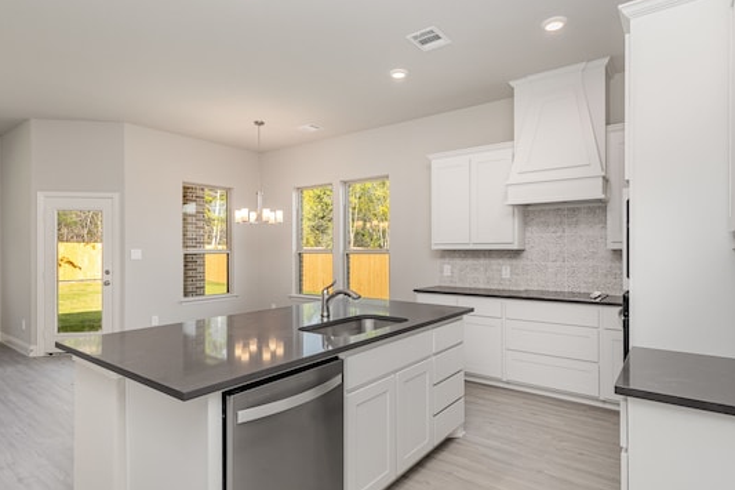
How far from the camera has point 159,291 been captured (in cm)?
566

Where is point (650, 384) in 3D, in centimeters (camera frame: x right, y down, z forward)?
(89, 44, 132)

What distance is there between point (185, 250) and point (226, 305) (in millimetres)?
1043

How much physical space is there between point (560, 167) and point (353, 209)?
2907mm

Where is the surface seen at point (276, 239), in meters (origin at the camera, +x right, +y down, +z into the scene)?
(-1.46, -0.08, 6.73)

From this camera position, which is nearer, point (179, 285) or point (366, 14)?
point (366, 14)

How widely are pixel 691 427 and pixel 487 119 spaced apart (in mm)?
3954

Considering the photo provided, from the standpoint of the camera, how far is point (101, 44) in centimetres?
337

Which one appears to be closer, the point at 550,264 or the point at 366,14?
the point at 366,14

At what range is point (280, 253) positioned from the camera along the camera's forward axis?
666 cm

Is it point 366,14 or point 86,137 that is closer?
point 366,14

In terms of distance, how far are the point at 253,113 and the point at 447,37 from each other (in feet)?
8.61

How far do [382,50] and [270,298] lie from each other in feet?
14.7

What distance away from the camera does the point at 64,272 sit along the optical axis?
5.35 metres

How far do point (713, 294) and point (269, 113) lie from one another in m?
4.55

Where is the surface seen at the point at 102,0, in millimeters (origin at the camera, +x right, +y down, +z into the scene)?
(-1710, -1573, 2770)

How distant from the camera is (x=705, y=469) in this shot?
3.92ft

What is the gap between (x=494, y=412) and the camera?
339 cm

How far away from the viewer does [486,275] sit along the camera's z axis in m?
4.62

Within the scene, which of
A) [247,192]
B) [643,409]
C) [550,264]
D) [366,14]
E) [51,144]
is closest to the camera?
[643,409]

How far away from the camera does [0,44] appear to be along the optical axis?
3364 mm

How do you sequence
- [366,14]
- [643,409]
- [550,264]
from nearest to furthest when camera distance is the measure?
[643,409] → [366,14] → [550,264]

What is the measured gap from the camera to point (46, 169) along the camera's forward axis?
17.1 feet
